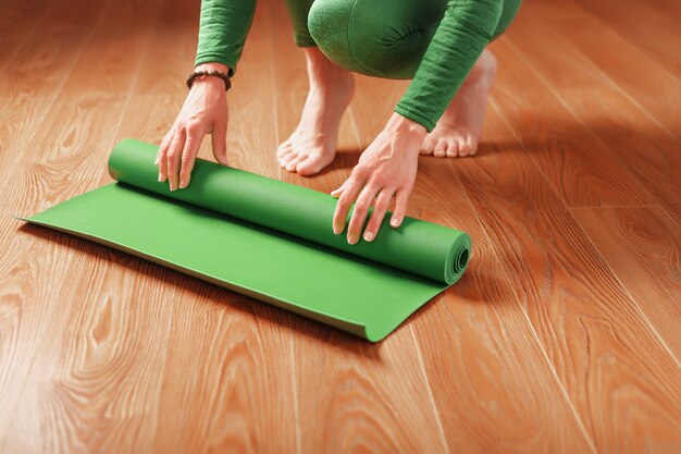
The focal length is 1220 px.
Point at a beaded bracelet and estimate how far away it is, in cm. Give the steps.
Position in the image: (209, 74)
Endpoints: (189, 76), (228, 78)
Apparent size = √((228 − 189)² + (78 − 76)²) = 39 px
True size ≈ 6.1 cm
Distance from the camera = focal length × true size / apparent size = 1220 × 6.1 / 39 = 190.8 cm
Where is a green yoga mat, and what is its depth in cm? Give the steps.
Position in the image: (265, 241)
Endpoints: (21, 218), (452, 283)
Apparent size = √((452 − 21)² + (283 − 218)²) = 436 px
True size ≈ 63.1 cm
Distance from the camera = focal length × true size / apparent size = 1220 × 63.1 / 436 = 176.6 cm
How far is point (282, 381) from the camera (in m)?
1.55
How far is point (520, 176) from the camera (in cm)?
209.4
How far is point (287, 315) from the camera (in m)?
1.67
